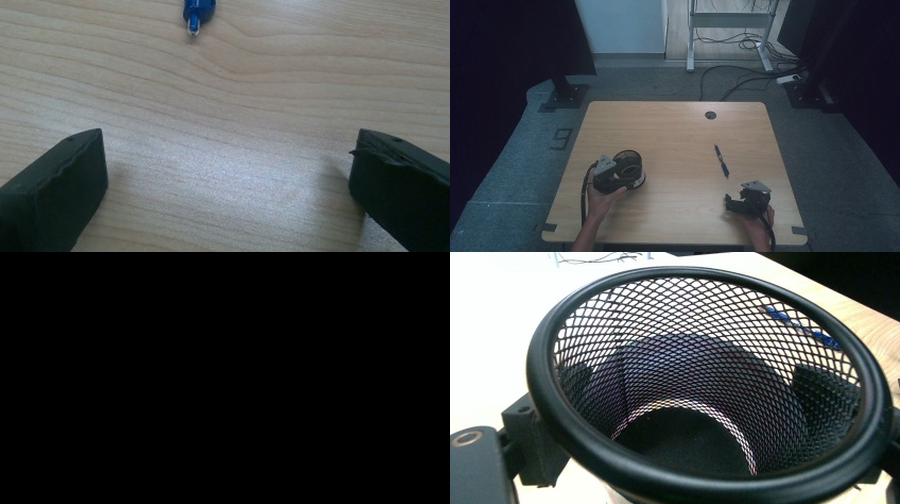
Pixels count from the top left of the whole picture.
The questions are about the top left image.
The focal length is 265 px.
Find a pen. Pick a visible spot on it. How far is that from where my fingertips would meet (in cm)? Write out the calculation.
Where the fingertips would meet: at (225, 139), depth ≈ 11.2 cm
Pen: at (199, 1), depth ≈ 13.1 cm
Forward = object depth - fingertip depth = 13.1 - 11.2 = 1.9 cm
Right of the fingertips ≈ -1.1 cm
Down from the fingertips ≈ -6.8 cm
Total distance = √(forward² + right² + down²) = √(1.9² + (-1.1)² + (-6.8)²) = 7.1 cm
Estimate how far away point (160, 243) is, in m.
0.090
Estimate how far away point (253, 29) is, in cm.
13.6
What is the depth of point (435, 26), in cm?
13.7
